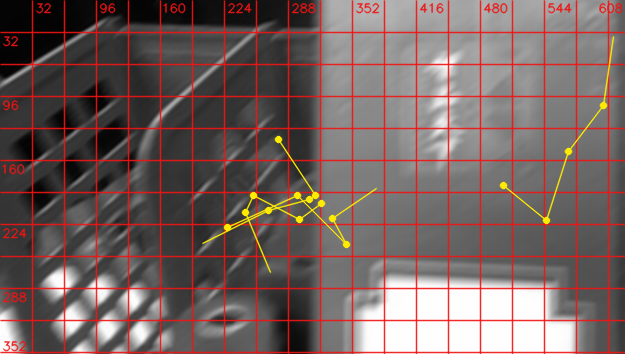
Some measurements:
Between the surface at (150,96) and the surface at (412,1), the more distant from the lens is the surface at (150,96).
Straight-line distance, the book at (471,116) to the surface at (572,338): 2.7 cm.
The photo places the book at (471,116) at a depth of 6.5 cm.
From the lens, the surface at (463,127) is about 6.6 cm away.
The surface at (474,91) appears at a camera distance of 6.5 cm.
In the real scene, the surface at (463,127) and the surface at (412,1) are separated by 1.5 cm, point to point.
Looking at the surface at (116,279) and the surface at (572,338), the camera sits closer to the surface at (572,338).
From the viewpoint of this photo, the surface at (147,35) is 27.4 cm away.
